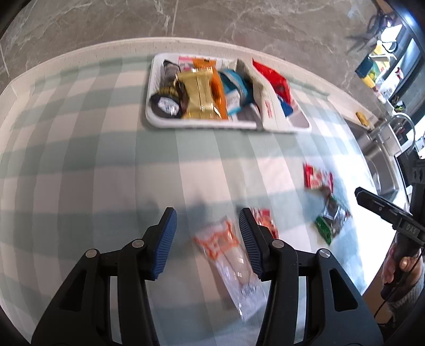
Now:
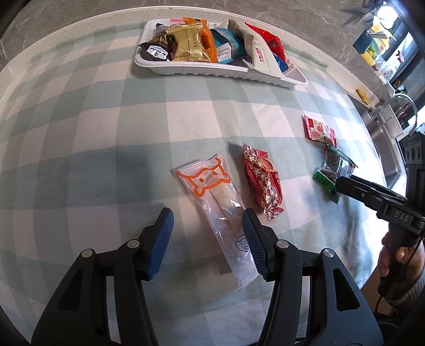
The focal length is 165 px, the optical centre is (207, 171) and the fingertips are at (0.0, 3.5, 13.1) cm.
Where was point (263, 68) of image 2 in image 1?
[271, 124]
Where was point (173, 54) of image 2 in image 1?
[184, 106]
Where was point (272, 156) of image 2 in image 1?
[273, 212]
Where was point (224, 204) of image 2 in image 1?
[232, 263]
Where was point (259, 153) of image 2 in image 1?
[263, 211]
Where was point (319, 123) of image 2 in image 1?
[318, 169]
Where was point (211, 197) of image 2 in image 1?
[222, 259]
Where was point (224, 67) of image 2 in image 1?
[234, 124]
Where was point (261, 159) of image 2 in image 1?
[264, 217]
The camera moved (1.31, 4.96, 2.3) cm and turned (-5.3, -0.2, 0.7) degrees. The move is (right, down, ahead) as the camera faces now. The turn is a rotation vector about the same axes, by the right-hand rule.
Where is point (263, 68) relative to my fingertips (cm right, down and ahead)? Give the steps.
In image 1: (271, 124)
Lens distortion: too large to triangulate
Estimated depth ≈ 17.4 cm
Right of the camera ≈ 7.3 cm
Down from the camera ≈ -13.4 cm
From the fingertips = (right, down, depth) - fingertips = (7.3, -13.4, 17.4) - (0.0, 3.5, 13.1) = (7.3, -16.9, 4.3) cm
Between the fingers? no
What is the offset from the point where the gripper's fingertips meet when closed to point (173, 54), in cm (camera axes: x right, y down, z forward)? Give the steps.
In image 1: (184, 106)
Lens distortion: too large to triangulate
Estimated depth ≈ 16.5 cm
Right of the camera ≈ -4.2 cm
Down from the camera ≈ -14.5 cm
From the fingertips = (right, down, depth) - fingertips = (-4.2, -14.5, 16.5) - (0.0, 3.5, 13.1) = (-4.2, -18.0, 3.4) cm
Between the fingers? no
